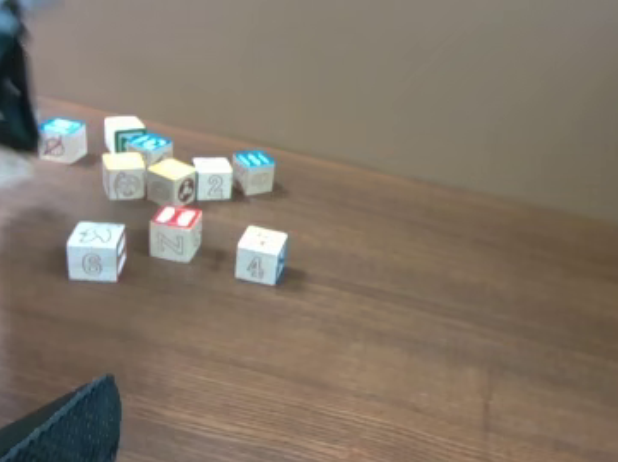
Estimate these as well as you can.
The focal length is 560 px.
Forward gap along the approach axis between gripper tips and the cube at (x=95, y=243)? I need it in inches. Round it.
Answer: 10 in in the pointing direction.
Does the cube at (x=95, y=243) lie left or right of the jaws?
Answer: Looks like left.
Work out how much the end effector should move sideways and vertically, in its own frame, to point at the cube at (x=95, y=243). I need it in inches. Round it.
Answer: Go 8 in left and 4 in down.
